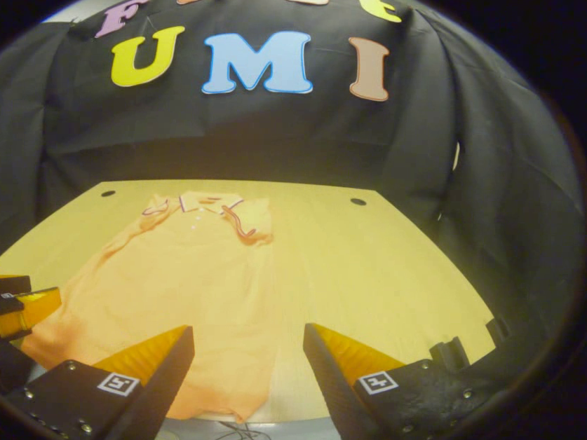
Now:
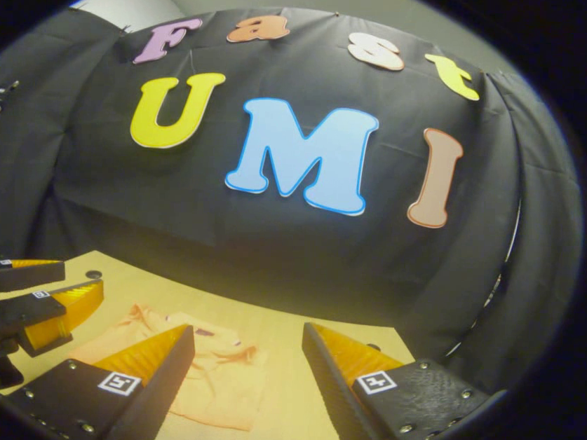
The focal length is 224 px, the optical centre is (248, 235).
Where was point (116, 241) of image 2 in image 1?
[118, 166]
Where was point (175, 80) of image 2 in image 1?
[142, 38]
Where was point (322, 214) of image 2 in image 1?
[281, 96]
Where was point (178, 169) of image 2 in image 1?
[161, 93]
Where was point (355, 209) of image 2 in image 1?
[305, 88]
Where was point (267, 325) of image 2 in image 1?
[263, 189]
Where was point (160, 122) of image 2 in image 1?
[137, 67]
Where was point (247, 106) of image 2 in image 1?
[207, 41]
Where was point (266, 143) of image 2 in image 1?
[228, 60]
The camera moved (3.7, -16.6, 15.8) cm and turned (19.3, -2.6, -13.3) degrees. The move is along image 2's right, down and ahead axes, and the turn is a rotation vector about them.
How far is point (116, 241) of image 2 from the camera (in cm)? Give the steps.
In image 1: (118, 166)
Lens distortion: too large to triangulate
Depth ~ 63.8 cm
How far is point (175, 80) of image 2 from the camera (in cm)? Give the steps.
In image 1: (142, 38)
Lens distortion: too large to triangulate
Depth ~ 49.7 cm
